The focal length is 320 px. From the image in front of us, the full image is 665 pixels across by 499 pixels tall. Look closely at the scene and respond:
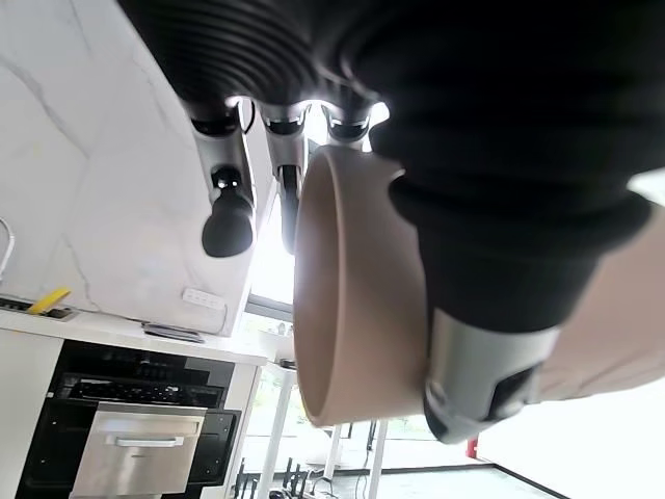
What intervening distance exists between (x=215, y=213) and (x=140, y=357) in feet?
4.025

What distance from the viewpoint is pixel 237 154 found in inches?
4.81

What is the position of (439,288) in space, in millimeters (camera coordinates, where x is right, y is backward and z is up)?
(21, -64, -4)

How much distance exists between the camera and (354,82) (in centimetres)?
6.4

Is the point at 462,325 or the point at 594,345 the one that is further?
the point at 594,345

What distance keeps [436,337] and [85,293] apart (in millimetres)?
1802

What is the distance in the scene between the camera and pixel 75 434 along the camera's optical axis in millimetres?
983

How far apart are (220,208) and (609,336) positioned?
0.136 metres

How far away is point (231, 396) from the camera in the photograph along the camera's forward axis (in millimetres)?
1279

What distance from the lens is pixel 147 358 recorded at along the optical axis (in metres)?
1.130

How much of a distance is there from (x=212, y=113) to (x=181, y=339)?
4.375 feet

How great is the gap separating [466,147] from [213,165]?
0.099m

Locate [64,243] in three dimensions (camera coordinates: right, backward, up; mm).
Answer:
(-1184, -1421, 100)

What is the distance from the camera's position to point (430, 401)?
8.1 cm

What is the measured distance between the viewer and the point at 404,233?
8.3 centimetres

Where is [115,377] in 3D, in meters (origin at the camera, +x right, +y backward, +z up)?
(-0.732, -1.081, -0.372)

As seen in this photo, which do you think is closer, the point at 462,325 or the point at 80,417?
the point at 462,325

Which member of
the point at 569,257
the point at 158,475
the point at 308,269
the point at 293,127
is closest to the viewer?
the point at 569,257

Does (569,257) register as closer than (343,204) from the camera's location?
Yes

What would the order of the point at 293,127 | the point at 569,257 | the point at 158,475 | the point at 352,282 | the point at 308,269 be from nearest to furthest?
1. the point at 569,257
2. the point at 352,282
3. the point at 293,127
4. the point at 308,269
5. the point at 158,475

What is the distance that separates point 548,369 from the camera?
98mm

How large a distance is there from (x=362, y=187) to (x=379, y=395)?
2.21 inches

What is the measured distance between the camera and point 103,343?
1.030m
